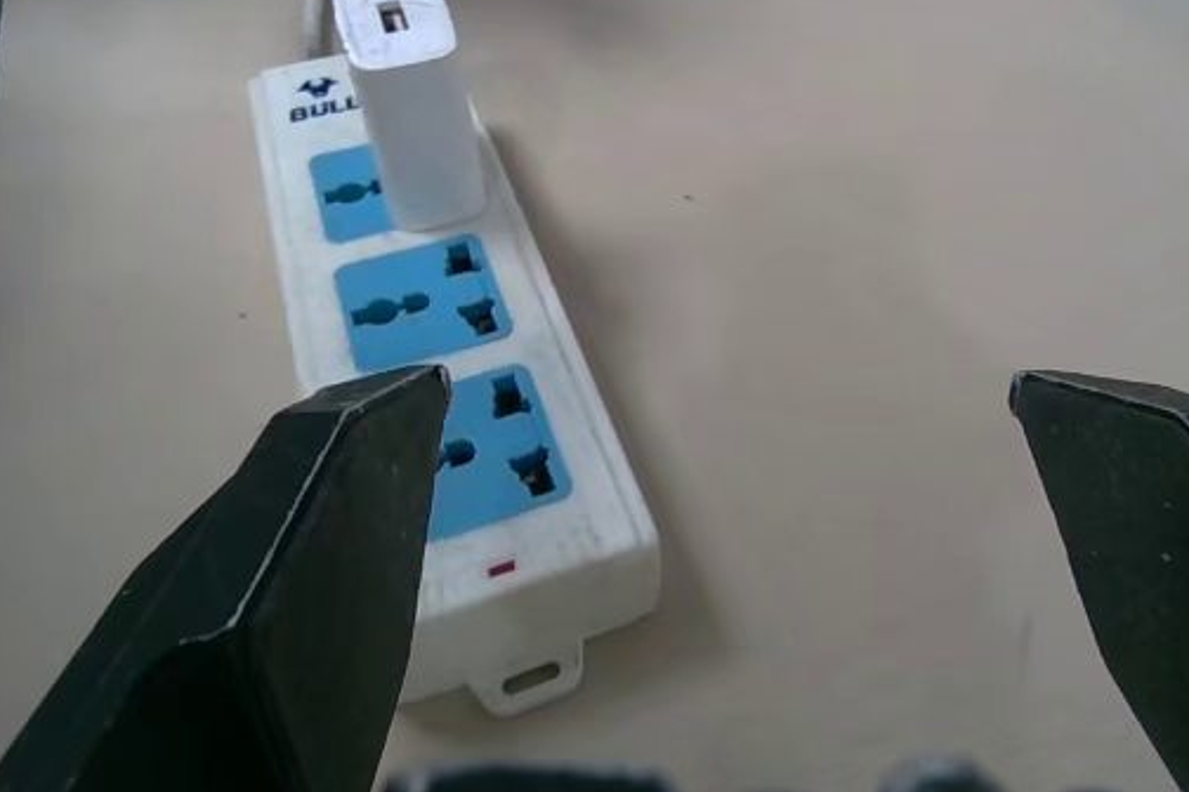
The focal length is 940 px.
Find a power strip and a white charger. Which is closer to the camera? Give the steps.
Power strip: pixel (541, 559), depth: about 16.2 cm
White charger: pixel (395, 22), depth: about 19.6 cm
Depths: 16.2 < 19.6
Answer: power strip
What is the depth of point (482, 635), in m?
0.162
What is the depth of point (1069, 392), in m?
0.092
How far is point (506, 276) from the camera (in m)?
0.208
